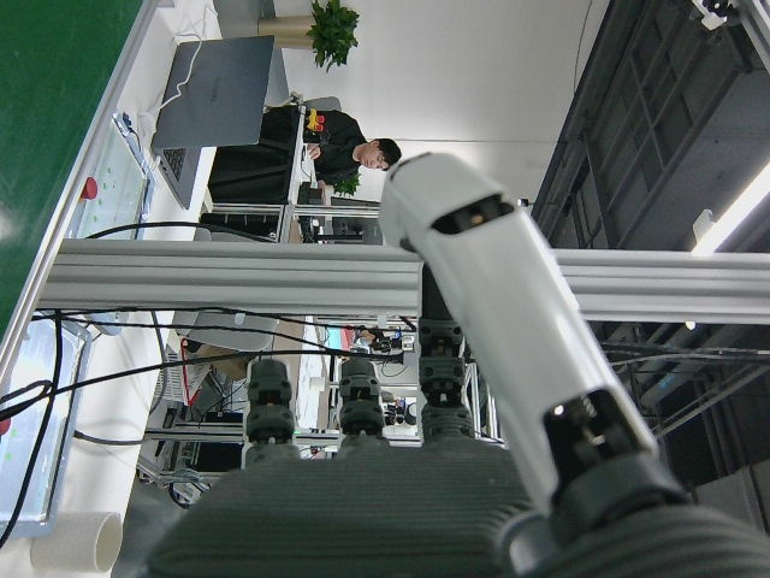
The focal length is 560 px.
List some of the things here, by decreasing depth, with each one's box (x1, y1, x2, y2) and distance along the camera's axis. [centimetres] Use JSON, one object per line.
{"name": "gray laptop", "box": [152, 36, 273, 208], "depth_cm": 111.8}
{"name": "white tape roll", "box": [30, 512, 123, 573], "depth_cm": 74.5}
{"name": "aluminum profile beam", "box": [38, 240, 770, 324], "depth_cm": 48.0}
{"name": "green board", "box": [0, 0, 142, 338], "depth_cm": 34.9}

